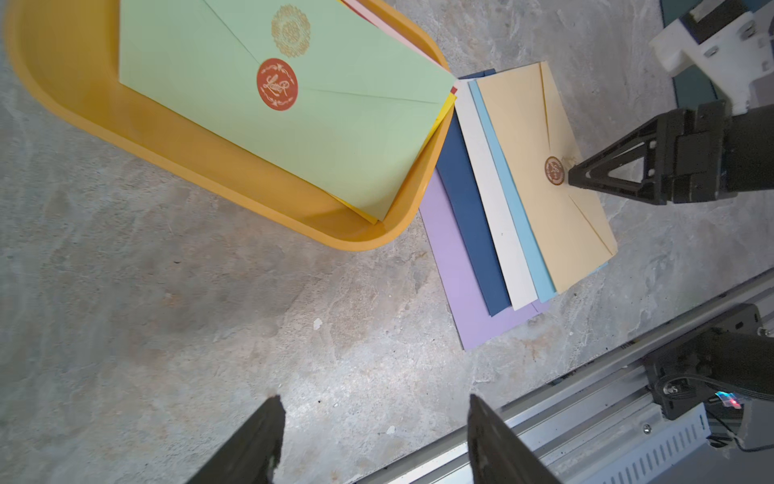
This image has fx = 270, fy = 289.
> Exceeds 0.7 inches in width: the red seal? Format: JSON
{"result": true}
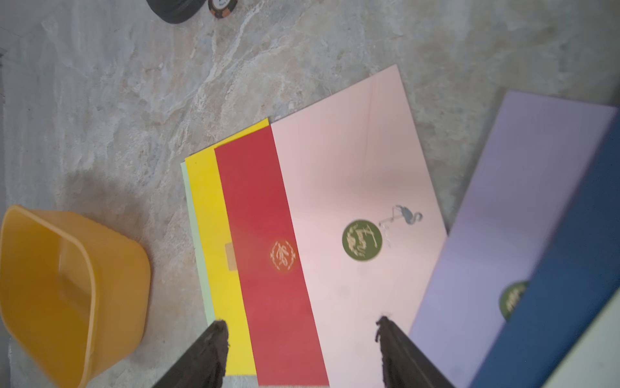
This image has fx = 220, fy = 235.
> Exceeds 2 inches in width: the green seal sticker? Format: JSON
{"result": false}
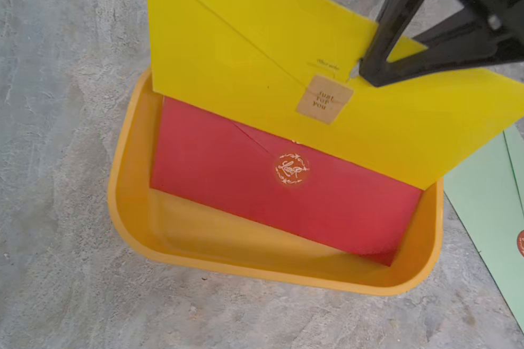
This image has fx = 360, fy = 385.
> Exceeds 3.9 inches in width: the red envelope? Format: JSON
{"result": false}
